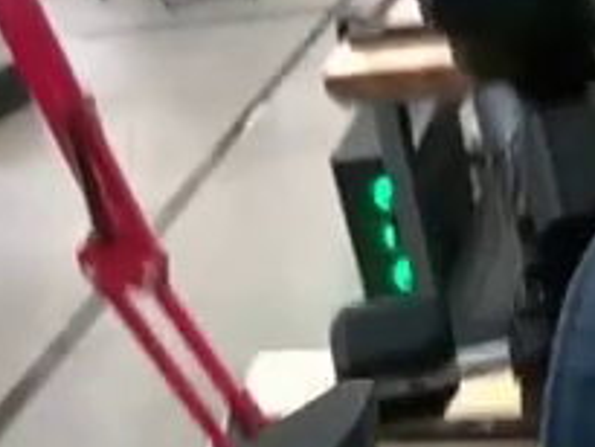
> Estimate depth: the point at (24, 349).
Somewhere near 287.3 cm.
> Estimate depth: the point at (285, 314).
Somewhere near 263.4 cm.
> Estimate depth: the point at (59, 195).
Somewhere near 377.3 cm.
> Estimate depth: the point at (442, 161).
Somewhere near 217.7 cm.
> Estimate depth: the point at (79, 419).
Somewhere near 250.0 cm.
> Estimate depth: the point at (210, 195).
Somewhere near 337.0 cm.
